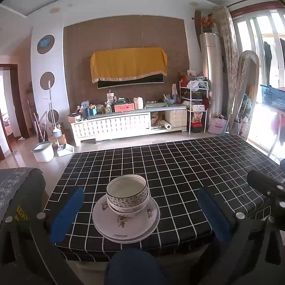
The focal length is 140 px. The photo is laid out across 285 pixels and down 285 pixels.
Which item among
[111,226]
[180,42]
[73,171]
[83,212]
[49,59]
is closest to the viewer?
[111,226]

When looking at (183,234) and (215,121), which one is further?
(215,121)

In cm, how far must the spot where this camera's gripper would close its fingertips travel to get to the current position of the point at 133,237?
22.1

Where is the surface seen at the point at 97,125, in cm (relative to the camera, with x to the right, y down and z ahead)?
(-62.8, -23.7, 180.4)

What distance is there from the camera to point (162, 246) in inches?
10.28

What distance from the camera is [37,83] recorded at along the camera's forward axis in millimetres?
1593

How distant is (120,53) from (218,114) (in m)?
1.841

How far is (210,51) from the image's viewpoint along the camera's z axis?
5.099ft

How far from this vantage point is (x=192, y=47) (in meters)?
1.802

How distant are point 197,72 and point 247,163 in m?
2.021

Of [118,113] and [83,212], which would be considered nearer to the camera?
[83,212]

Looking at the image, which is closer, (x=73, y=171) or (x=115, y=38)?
(x=73, y=171)

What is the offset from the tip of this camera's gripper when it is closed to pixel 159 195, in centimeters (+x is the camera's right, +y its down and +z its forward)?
(6.1, 14.2, 30.5)

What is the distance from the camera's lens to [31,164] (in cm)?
142.0

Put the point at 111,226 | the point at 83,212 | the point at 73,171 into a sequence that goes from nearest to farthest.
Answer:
the point at 111,226
the point at 83,212
the point at 73,171

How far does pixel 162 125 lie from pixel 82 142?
1281mm

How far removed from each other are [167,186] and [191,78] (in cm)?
189.1

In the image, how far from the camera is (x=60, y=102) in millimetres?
1842

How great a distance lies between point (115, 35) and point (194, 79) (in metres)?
1.441

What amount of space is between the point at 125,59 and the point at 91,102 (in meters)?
0.875

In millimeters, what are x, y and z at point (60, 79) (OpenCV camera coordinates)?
(-1306, -1014, 1699)

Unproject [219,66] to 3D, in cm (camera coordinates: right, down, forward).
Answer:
(123.2, -121.8, 162.2)

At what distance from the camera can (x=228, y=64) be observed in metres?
1.549

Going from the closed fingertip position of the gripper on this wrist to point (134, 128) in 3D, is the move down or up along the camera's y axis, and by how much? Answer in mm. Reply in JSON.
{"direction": "up", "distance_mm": 239}

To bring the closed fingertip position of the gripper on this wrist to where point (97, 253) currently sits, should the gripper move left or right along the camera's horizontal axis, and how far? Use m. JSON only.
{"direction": "left", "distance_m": 0.112}

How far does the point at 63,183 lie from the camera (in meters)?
0.495

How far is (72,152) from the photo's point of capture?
5.461 ft
